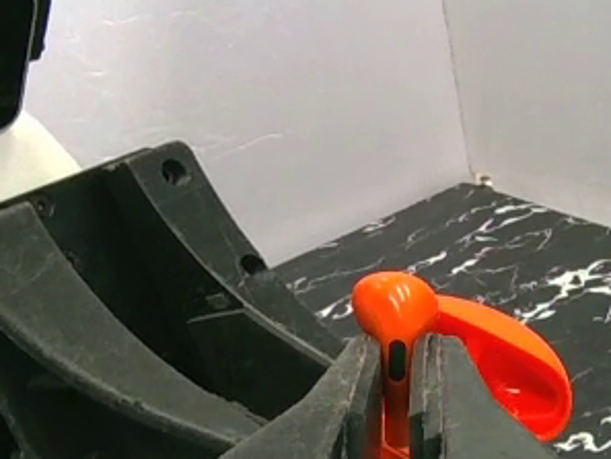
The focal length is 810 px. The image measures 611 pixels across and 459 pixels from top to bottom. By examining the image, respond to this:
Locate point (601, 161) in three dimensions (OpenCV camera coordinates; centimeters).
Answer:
(27.5, -6.4, 72.5)

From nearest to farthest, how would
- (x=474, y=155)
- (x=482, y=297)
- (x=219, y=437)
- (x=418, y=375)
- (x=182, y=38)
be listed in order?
1. (x=418, y=375)
2. (x=219, y=437)
3. (x=482, y=297)
4. (x=182, y=38)
5. (x=474, y=155)

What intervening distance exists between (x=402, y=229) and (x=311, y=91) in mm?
159

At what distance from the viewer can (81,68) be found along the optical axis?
69.3 cm

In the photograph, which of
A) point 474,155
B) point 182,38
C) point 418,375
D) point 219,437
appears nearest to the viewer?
point 418,375

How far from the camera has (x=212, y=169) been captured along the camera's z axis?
0.769 metres

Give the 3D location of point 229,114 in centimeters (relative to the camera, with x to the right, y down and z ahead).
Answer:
(-6.6, -10.4, 76.2)

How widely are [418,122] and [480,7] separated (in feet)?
0.450

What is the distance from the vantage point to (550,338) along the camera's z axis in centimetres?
56.4

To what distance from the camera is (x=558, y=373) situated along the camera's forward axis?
0.519 feet

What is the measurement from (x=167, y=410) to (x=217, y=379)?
42 mm

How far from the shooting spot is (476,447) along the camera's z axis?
87 mm

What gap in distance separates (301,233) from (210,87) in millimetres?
167

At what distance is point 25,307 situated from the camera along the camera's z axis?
0.585ft

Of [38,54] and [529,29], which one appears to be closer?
[38,54]

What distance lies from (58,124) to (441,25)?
39.3 centimetres

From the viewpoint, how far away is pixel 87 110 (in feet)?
2.307

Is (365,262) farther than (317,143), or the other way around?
(317,143)

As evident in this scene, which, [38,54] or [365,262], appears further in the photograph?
[365,262]

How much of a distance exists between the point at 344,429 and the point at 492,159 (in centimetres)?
80.1

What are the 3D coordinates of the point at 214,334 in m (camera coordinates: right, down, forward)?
(-0.022, 0.027, 0.211)

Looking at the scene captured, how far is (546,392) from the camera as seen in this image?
0.160 metres

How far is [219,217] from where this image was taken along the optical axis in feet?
0.725
